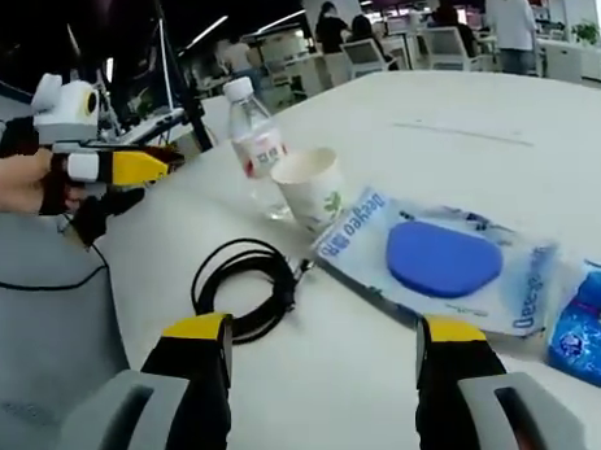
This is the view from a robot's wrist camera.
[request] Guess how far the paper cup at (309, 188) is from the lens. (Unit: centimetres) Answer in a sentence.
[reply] That's 24.9 cm.
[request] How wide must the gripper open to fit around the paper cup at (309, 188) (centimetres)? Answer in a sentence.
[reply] I'd estimate 6.0 cm.
